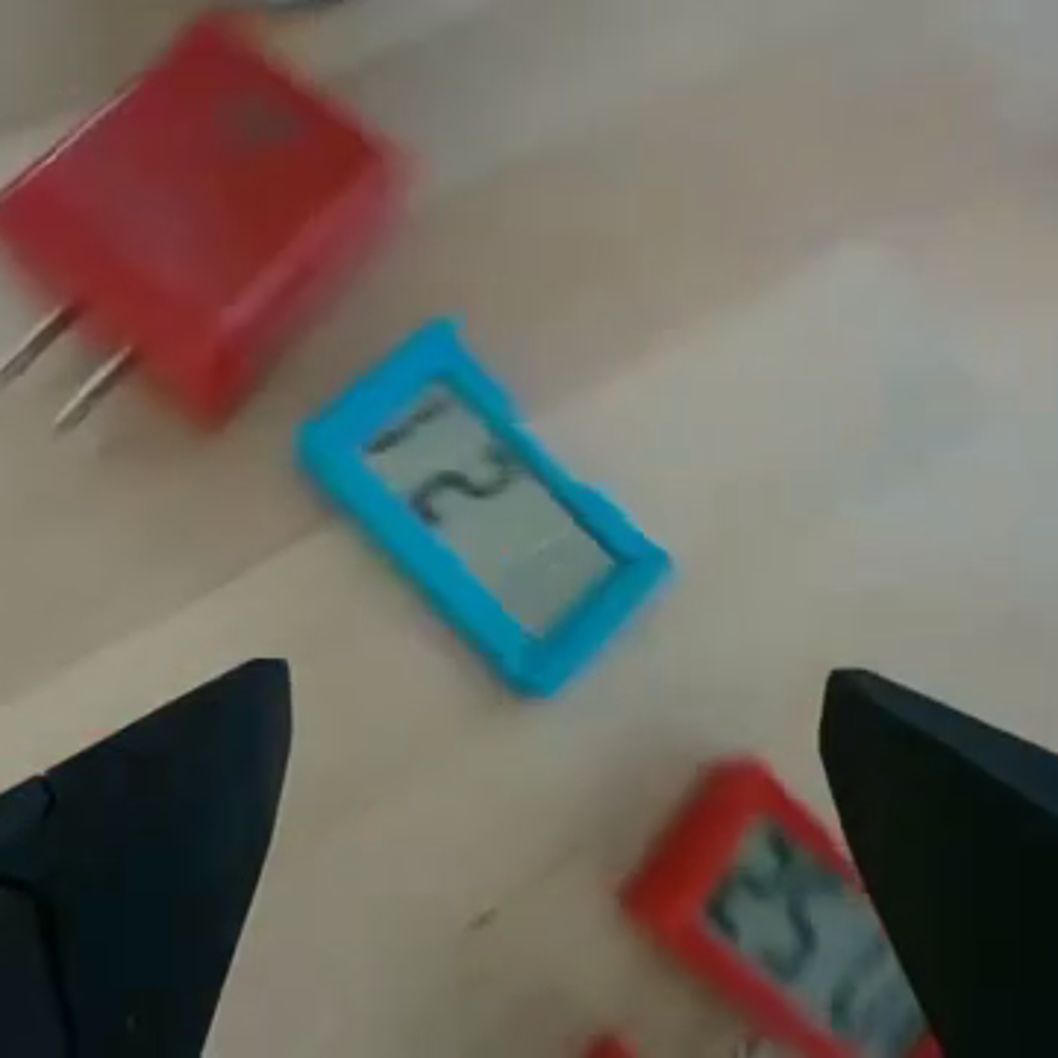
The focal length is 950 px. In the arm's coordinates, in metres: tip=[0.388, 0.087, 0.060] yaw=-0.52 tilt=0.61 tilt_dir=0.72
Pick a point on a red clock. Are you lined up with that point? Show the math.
Red clock: pixel (745, 894)
Where the gripper would land if it went straight down: (442, 725)
Offset right in the image ≈ 0.051 m
Offset up in the image ≈ -0.030 m
Image right, in the arm's axes = (cos(yaw), sin(yaw)) = (cos(-0.52), sin(-0.52)) = (0.868, -0.497)
Image up, in the arm's axes = (-sin(yaw), cos(yaw)) = (0.497, 0.868)
Move = offset right × image right + offset up × image up = 0.051 × (0.868, -0.497) + (-0.030) × (0.497, 0.868) = (0.029, -0.051) m
New position = tip + move = (0.388, 0.087) + (0.029, -0.051) = (0.417, 0.036) m
Length of the move = √(0.029² + (-0.051)²) = 0.059 m
Lined up (within 0.02 m)? 0.059 ≥ 0.02, so no
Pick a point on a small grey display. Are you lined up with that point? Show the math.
Small grey display: pixel (439, 456)
Where the gripper would land if it went straight down: (442, 725)
Offset right in the image ≈ -0.003 m
Offset up in the image ≈ 0.046 m
Image right, in the arm's axes = (cos(yaw), sin(yaw)) = (cos(-0.52), sin(-0.52)) = (0.868, -0.497)
Image up, in the arm's axes = (-sin(yaw), cos(yaw)) = (0.497, 0.868)
Move = offset right × image right + offset up × image up = -0.003 × (0.868, -0.497) + 0.046 × (0.497, 0.868) = (0.020, 0.041) m
New position = tip + move = (0.388, 0.087) + (0.020, 0.041) = (0.408, 0.128) m
Length of the move = √(0.020² + 0.041²) = 0.046 m
Lined up (within 0.02 m)? 0.046 ≥ 0.02, so no
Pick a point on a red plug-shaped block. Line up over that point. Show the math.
Red plug-shaped block: pixel (192, 221)
Where the gripper would land if it went straight down: (442, 725)
Offset right in the image ≈ -0.047 m
Offset up in the image ≈ 0.078 m
Image right, in the arm's axes = (cos(yaw), sin(yaw)) = (cos(-0.52), sin(-0.52)) = (0.868, -0.497)
Image up, in the arm's axes = (-sin(yaw), cos(yaw)) = (0.497, 0.868)
Move = offset right × image right + offset up × image up = -0.047 × (0.868, -0.497) + 0.078 × (0.497, 0.868) = (-0.002, 0.091) m
New position = tip + move = (0.388, 0.087) + (-0.002, 0.091) = (0.386, 0.178) m
Length of the move = √((-0.002)² + 0.091²) = 0.091 m
Lined up before moving (within 0.02 m)? 0.091 ≥ 0.02, so no
